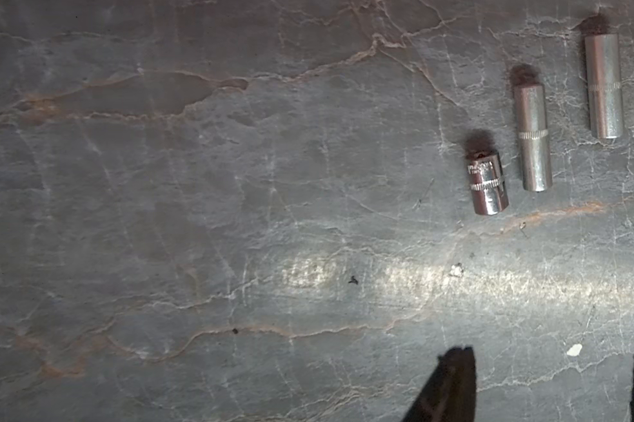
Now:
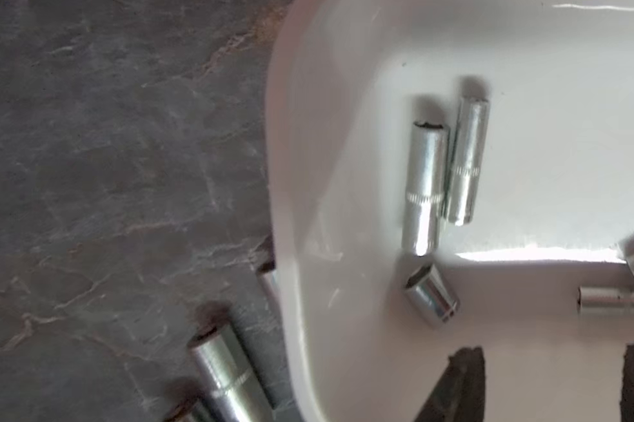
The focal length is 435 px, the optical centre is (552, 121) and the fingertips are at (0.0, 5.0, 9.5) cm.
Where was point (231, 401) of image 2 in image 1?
[535, 149]
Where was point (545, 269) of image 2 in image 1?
out of view
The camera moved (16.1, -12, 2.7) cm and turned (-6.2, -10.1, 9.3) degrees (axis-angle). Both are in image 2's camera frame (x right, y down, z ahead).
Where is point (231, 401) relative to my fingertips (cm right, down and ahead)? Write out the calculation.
In image 1: (535, 149)
Lens distortion: small
With the camera's turn undone = (535, 149) rotated by (6.2, 10.1, -9.3) degrees = (613, 98)
Shift in x = 613 − 231 = 382 px
Pixels from centre = 613 − 552 = 61 px
Depth = (focal length × move right − pixels from centre × move ahead) ÷ shift = (435 × 16.1 − 61 × 2.7) ÷ 382 = (7003.5 − 164.7) ÷ 382 = 6838.8 ÷ 382 = 17.9 cm
Right of the camera ≈ -13.3 cm
Down from the camera ≈ 10.9 cm
From the fingertips = (right, down, depth) − fingertips = (-13.3, 10.9, 17.9) − (0.0, 5.0, 9.5) = (-13.3, 5.9, 8.4) cm
Between the fingers? no
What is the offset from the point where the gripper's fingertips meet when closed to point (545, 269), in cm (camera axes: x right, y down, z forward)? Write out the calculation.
In image 1: out of view, so can't triangulate
Estimated depth ≈ 19.0 cm
Right of the camera ≈ -0.3 cm
Down from the camera ≈ 6.1 cm
From the fingertips = (right, down, depth) − fingertips = (-0.3, 6.1, 19.0) − (0.0, 5.0, 9.5) = (-0.3, 1.1, 9.5) cm
Between the fingers? no
